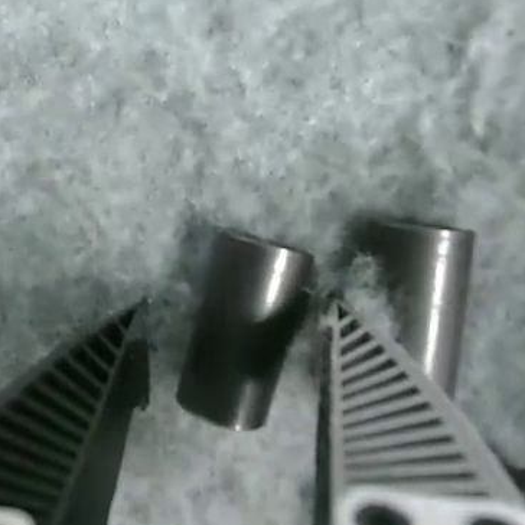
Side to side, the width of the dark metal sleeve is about 1.9 cm.
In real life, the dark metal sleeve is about 3.6 cm long.
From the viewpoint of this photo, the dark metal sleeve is 12.1 cm away.
